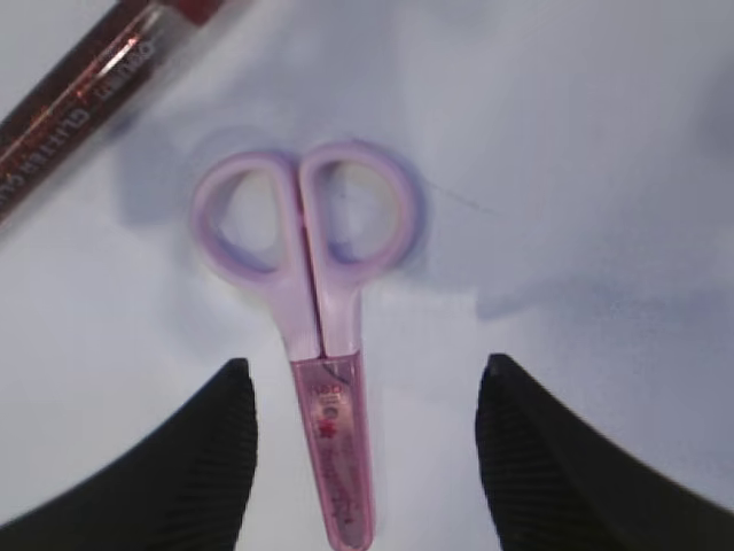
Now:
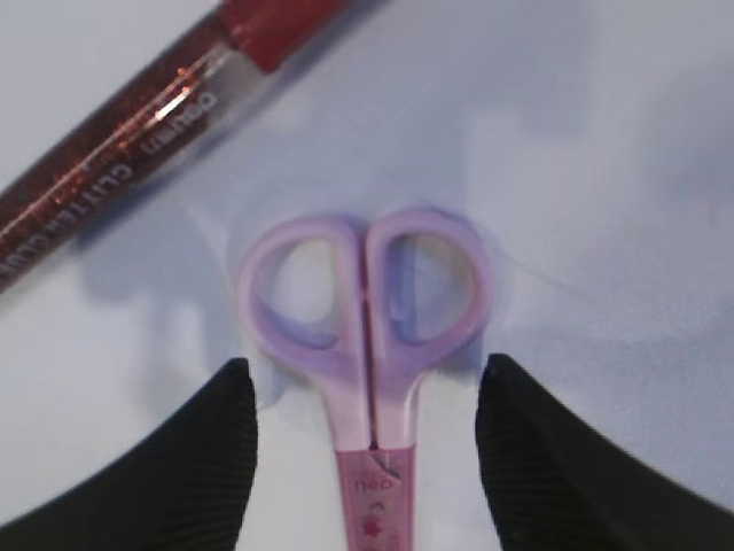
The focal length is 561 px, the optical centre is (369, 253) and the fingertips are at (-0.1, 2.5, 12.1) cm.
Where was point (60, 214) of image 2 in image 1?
[31, 156]
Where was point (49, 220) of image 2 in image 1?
[23, 162]
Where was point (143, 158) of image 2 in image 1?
[98, 104]
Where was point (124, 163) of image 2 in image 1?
[82, 108]
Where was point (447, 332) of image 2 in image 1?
[379, 252]
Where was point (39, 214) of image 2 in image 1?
[14, 157]
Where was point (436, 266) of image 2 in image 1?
[364, 192]
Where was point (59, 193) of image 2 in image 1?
[28, 137]
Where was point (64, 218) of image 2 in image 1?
[35, 160]
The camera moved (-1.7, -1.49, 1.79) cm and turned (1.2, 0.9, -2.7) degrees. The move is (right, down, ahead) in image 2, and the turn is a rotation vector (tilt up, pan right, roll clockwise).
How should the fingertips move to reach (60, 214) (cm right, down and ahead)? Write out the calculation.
Same point in image 1: (31, 156)
Lens distortion: small
With the camera's turn undone = (31, 156) rotated by (-1.2, -0.9, 2.7) degrees = (25, 151)
Disparity in y = 151 − 214 = -63 px
Pixels from centre = 151 − 253 = -102 px
Depth = (focal length × move down − pixels from centre × move ahead) / disparity = (561 × (-1.49) − (-102) × 1.79) / (-63) = (-835.89 − (-182.58)) / (-63) = -653.31 / (-63) = 10.4 cm
Right of the camera = (x − centre x) × depth / focal length = (60 − 369) × 10.4 / 561 = -5.7 cm
Down from the camera = (y − centre y) × depth / focal length = (214 − 253) × 10.4 / 561 = -0.7 cm
Offset = (right, down, depth) − fingertips = (-5.7, -0.7, 10.4) − (-0.1, 2.5, 12.1) = (-5.6, -3.2, -1.7) cm
Between the fingers? no
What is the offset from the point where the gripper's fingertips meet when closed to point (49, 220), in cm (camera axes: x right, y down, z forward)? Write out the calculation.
Same point in image 1: (23, 162)
Lens distortion: small
With the camera's turn undone = (23, 162) rotated by (-1.2, -0.9, 2.7) degrees = (16, 157)
Disparity in y = 157 − 220 = -63 px
Pixels from centre = 157 − 253 = -96 px
Depth = (focal length × move down − pixels from centre × move ahead) / disparity = (561 × (-1.49) − (-96) × 1.79) / (-63) = (-835.89 − (-171.84)) / (-63) = -664.05 / (-63) = 10.5 cm
Right of the camera = (x − centre x) × depth / focal length = (49 − 369) × 10.5 / 561 = -6.0 cm
Down from the camera = (y − centre y) × depth / focal length = (220 − 253) × 10.5 / 561 = -0.6 cm
Offset = (right, down, depth) − fingertips = (-6.0, -0.6, 10.5) − (-0.1, 2.5, 12.1) = (-5.9, -3.1, -1.6) cm
Between the fingers? no
